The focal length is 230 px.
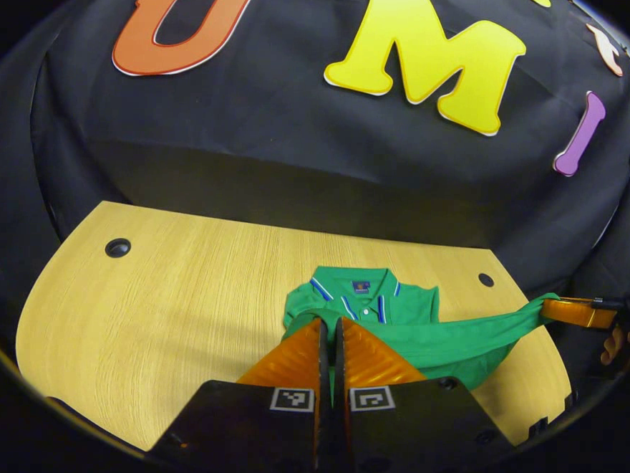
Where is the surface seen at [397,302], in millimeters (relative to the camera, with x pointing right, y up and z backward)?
(153, -143, -394)

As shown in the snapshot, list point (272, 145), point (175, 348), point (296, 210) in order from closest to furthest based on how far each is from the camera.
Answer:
point (175, 348) < point (272, 145) < point (296, 210)

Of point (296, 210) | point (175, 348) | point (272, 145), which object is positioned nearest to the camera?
point (175, 348)

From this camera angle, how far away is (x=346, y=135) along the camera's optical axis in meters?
0.337

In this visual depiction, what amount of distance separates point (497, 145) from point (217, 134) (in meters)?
0.540

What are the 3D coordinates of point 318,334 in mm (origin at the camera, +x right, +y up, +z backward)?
(1, -65, -123)

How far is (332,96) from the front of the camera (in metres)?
0.292

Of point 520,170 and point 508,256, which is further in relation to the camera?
point 508,256

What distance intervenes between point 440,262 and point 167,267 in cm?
64.6

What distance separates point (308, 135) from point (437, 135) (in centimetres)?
22.9

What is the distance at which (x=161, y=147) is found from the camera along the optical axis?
1.080ft

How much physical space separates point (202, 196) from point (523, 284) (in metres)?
1.022

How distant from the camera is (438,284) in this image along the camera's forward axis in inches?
18.59

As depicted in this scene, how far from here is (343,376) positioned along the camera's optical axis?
0.083 metres

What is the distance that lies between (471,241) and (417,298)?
0.993 ft

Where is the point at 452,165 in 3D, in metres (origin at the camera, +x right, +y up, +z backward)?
(0.271, 0.162, -0.376)

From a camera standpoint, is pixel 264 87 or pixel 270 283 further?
pixel 270 283

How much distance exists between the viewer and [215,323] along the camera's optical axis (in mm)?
321

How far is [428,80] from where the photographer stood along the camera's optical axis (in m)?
0.253

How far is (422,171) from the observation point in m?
0.390

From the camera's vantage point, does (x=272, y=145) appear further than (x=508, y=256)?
No

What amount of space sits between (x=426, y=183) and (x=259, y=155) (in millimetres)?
323

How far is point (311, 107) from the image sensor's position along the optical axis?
302mm
